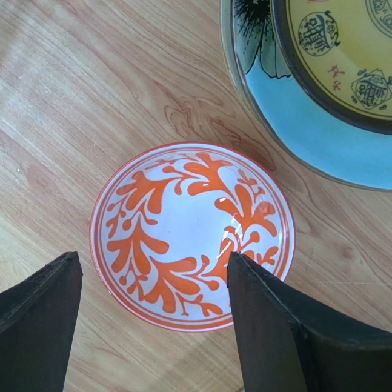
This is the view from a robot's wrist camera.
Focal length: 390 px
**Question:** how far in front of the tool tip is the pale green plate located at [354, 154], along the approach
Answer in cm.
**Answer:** Still 8.7 centimetres.

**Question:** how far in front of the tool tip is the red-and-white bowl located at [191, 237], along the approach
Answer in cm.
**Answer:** Still 7.6 centimetres.

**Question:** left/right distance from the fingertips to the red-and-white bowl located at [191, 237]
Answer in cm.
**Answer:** Best guess: 2.6 centimetres right.

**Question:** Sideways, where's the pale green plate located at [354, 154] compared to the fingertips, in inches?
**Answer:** Roughly 4.5 inches right for the pale green plate located at [354, 154].

